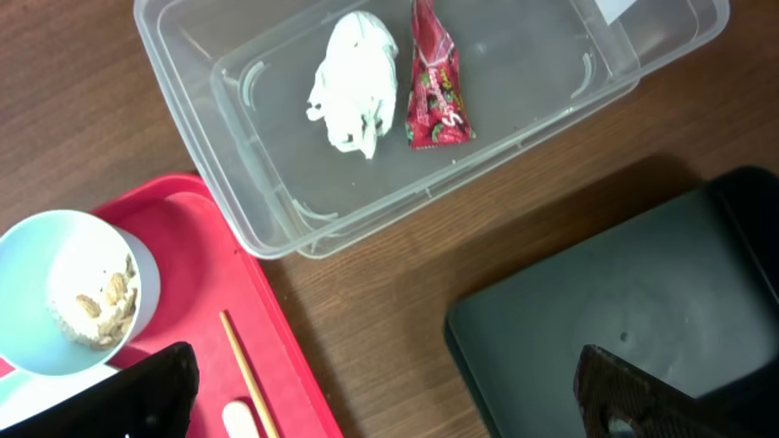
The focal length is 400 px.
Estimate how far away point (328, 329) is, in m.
0.321
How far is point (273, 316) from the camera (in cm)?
31.8
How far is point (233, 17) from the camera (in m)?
0.297
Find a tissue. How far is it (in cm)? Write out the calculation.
Position in the image: (354, 83)
Opposite edges: (317, 70), (396, 94)
Apparent size = √((396 − 317)² + (94 − 70)²) = 83 px
True size ≈ 6.4 cm
Depth = focal length × true size / apparent size = 400 × 6.4 / 83 = 30.8 cm
